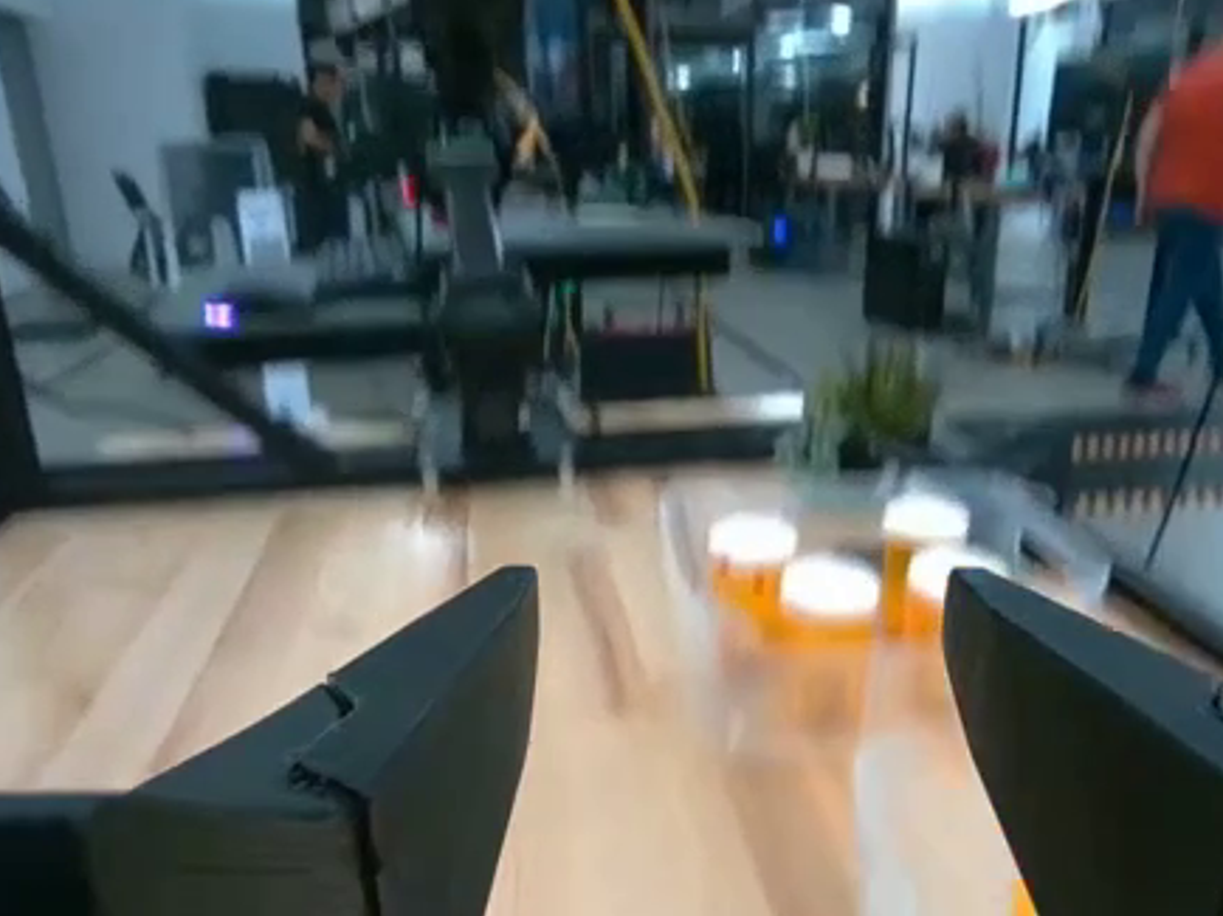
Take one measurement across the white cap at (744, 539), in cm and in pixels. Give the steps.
Physical span: about 4.4 cm
Opposite edges: (708, 539), (796, 539)
Span in the image = 796 - 708 = 88 px
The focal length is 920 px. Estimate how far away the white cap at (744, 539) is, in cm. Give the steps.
Distance = focal length * physical span / span in the image = 920 * 4.4 / 88 = 46.0 cm
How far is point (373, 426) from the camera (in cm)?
85.3
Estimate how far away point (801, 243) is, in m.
5.058
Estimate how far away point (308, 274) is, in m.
1.213
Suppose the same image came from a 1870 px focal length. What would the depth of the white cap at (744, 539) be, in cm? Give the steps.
Distance = focal length * physical span / span in the image = 1870 * 4.4 / 88 = 93.5 cm
